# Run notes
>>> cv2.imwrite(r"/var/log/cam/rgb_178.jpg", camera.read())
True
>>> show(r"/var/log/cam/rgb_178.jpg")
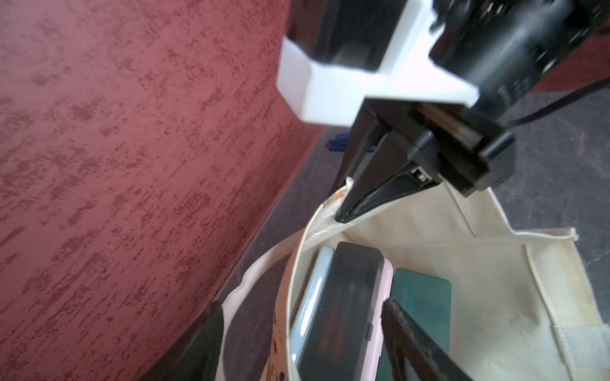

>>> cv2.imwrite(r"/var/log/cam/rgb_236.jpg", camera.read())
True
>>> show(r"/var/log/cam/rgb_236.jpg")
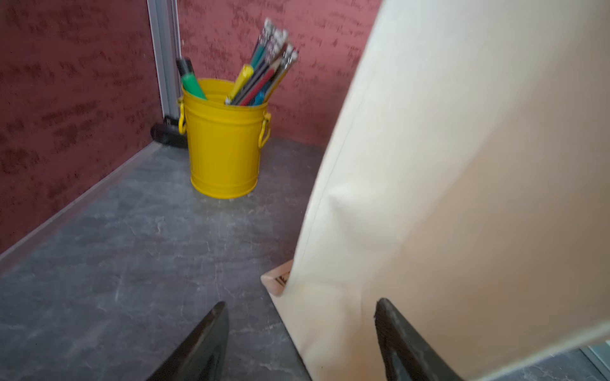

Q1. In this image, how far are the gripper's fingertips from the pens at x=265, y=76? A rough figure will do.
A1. 205 mm

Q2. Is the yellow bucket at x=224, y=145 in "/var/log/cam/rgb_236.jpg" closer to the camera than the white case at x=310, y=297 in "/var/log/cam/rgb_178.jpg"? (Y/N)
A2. Y

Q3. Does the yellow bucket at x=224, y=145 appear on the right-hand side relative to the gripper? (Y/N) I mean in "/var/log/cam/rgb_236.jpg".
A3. N

